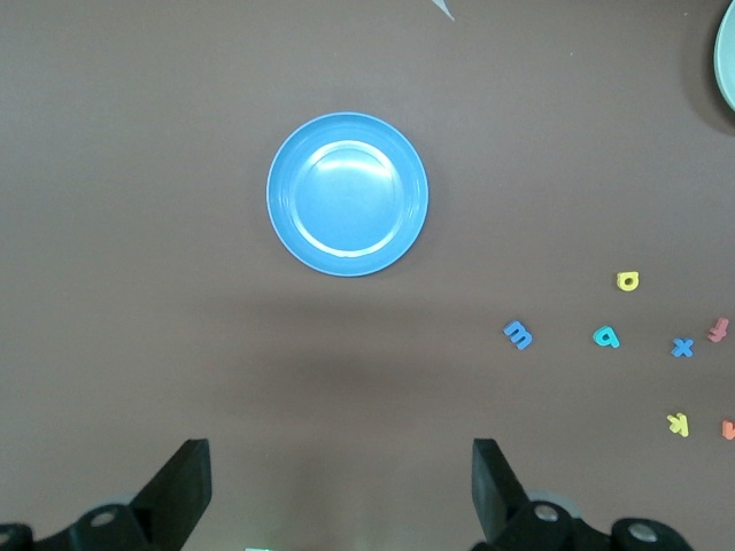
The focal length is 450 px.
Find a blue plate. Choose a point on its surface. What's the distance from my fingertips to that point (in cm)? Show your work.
Where the fingertips would meet: at (343, 448), depth ≈ 16.4 cm
Blue plate: at (348, 186), depth ≈ 55.7 cm
Forward = object depth − fingertip depth = 55.7 − 16.4 = 39.3 cm
Right of the fingertips ≈ -1.8 cm
Down from the fingertips ≈ -18.0 cm
Distance = √(forward² + right² + down²) = √(39.3² + (-1.8)² + (-18.0)²) = 43.3 cm
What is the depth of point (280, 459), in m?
0.624
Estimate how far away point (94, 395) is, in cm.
61.2
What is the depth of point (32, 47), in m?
0.537
